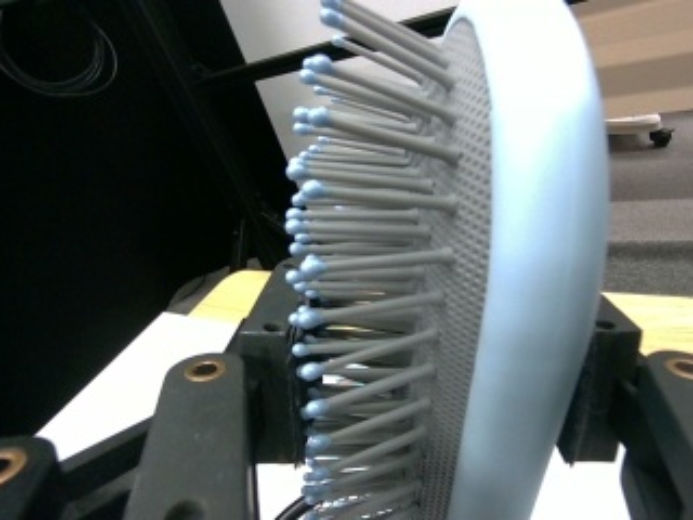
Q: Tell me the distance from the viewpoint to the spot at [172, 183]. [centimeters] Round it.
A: 141
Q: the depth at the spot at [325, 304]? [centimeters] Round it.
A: 9
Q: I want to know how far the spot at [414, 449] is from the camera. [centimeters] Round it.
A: 8
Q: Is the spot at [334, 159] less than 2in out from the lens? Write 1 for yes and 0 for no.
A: 0
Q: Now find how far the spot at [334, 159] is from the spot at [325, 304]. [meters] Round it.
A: 0.03
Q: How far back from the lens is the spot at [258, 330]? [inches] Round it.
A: 3
